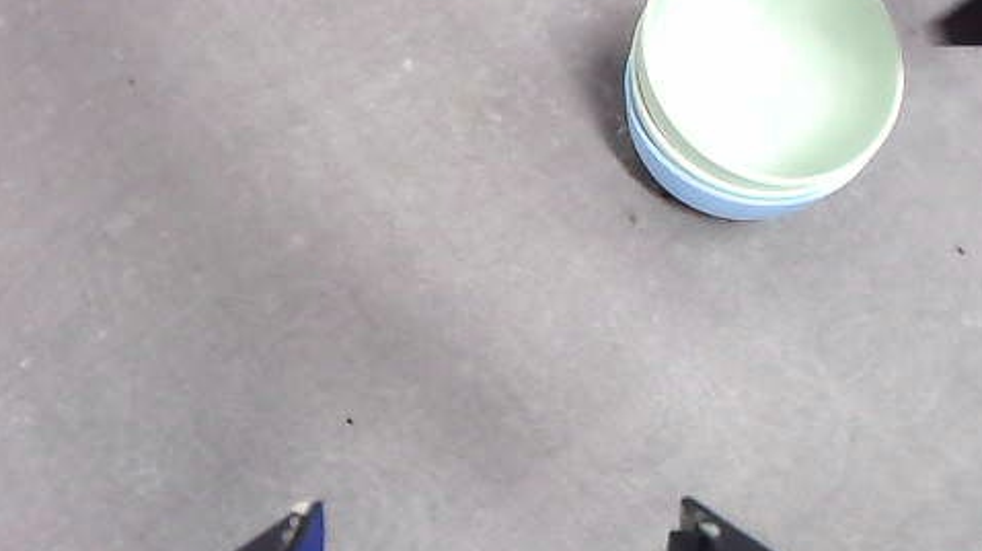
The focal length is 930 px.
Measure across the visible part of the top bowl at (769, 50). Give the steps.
Real size ≈ 14.1 cm
Opposite edges: (641, 18), (903, 96)
Size in the image = √((903 - 641)² + (96 - 18)²) = 273 px
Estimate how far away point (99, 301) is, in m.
0.491
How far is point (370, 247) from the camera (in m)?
0.509
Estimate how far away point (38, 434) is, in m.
0.464
